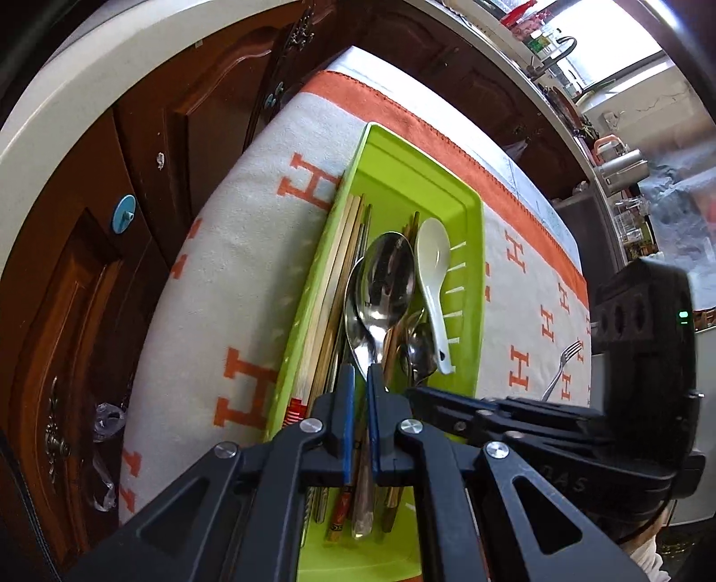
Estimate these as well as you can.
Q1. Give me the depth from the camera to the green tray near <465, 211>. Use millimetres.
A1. 220 mm

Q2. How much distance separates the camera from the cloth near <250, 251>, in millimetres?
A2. 156 mm

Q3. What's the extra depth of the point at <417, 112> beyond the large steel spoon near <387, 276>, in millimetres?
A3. 119 mm

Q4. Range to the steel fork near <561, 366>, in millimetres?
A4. 323 mm

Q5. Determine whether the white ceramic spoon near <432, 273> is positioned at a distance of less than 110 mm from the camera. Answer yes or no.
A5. no

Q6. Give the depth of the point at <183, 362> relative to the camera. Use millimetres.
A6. 125 mm

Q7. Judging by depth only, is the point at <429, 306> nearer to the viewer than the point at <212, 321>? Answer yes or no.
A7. no

